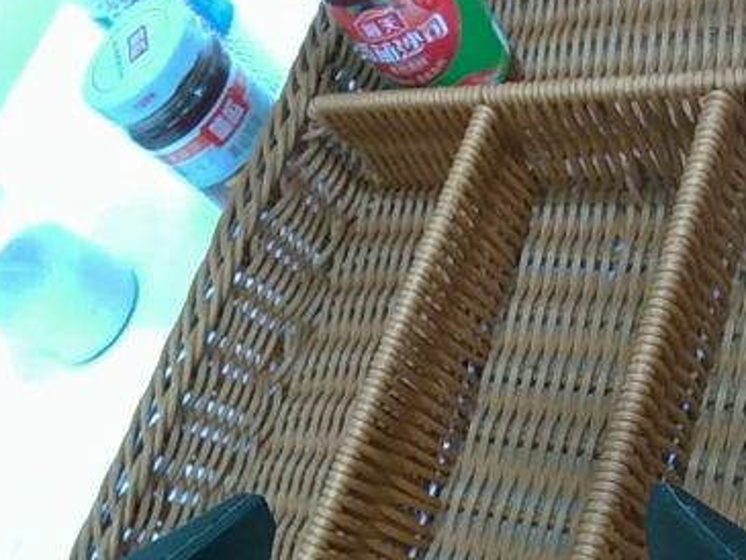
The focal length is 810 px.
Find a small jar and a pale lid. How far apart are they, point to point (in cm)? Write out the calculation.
Small jar: at (164, 80), depth ≈ 33.5 cm
Pale lid: at (156, 39), depth ≈ 34.0 cm
Gap in the image plane ≈ 2.0 cm
Depth gap = 34.0 - 33.5 = 0.5 cm
Distance = sqrt(gap in the image plane^2 + depth gap^2) = sqrt(2.0^2 + 0.5^2) = 2.1 cm
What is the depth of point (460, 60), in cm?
31.5
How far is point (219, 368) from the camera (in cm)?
31.6
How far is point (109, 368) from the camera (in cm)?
42.5
